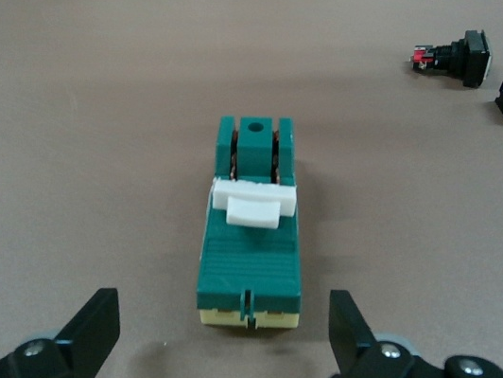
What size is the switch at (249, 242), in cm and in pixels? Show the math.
True size: about 10.7 cm
Edges: (249, 117), (249, 327)
Apparent size = 327 - 117 = 210 px
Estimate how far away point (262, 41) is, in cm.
39.8
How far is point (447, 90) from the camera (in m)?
0.32
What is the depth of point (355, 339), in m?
0.12
